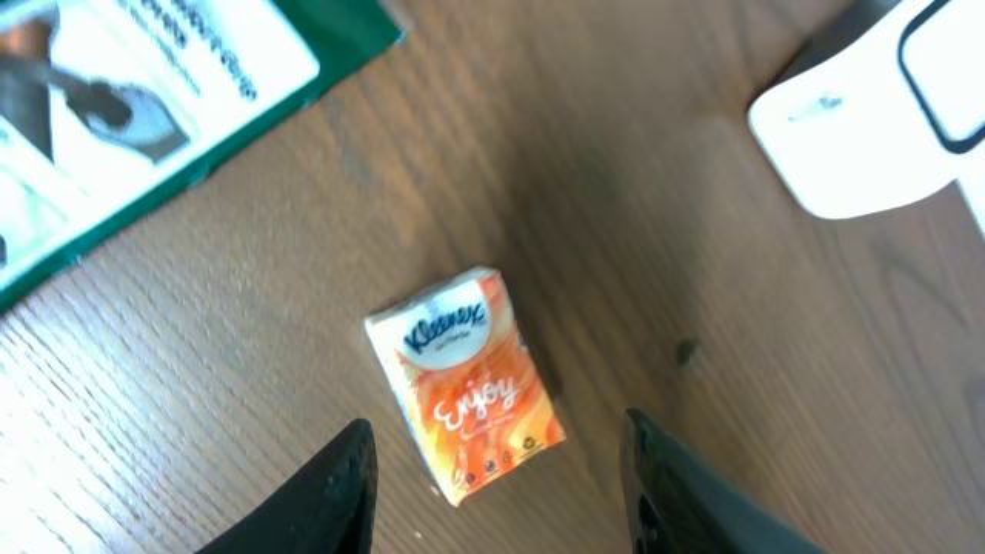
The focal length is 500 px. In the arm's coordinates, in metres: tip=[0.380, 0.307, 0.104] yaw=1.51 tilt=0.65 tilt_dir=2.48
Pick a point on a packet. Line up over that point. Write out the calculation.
Packet: at (450, 347)
Where the gripper would land: (377, 388)
Offset right in the picture ≈ 0.019 m
Offset up in the picture ≈ 0.017 m
Picture right, in the arm's axes = (cos(yaw), sin(yaw)) = (cos(1.51), sin(1.51)) = (0.061, 0.998)
Picture up, in the arm's axes = (-sin(yaw), cos(yaw)) = (-0.998, 0.061)
Move = offset right × picture right + offset up × picture up = 0.019 × (0.061, 0.998) + 0.017 × (-0.998, 0.061) = (-0.016, 0.020) m
New position = tip + move = (0.380, 0.307) + (-0.016, 0.020) = (0.364, 0.327) m
Length of the move = √((-0.016)² + 0.020²) = 0.026 m
Already lined up (within 0.02 m)? 0.026 ≥ 0.02, so no
